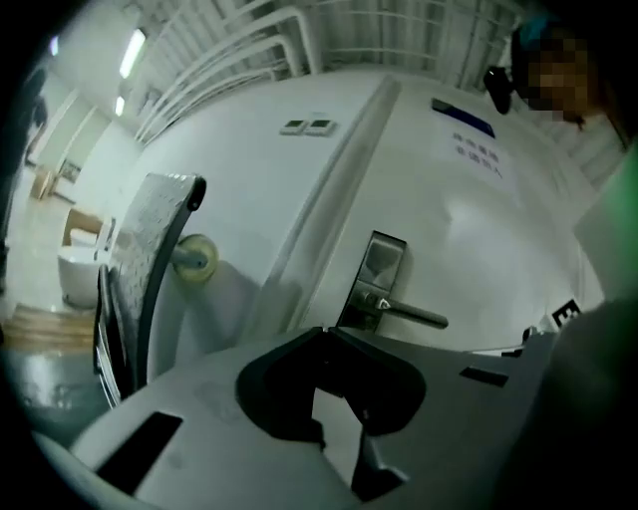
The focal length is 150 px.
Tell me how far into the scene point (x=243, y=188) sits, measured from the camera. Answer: It's about 15.7 in away.
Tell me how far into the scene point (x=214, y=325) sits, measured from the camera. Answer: It's about 12.7 in away.
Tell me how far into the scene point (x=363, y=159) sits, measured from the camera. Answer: It's about 12.8 in away.
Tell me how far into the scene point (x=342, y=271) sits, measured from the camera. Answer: It's about 10.9 in away.
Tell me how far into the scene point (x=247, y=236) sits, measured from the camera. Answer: It's about 14.0 in away.
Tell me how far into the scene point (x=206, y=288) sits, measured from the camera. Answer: It's about 13.9 in away.
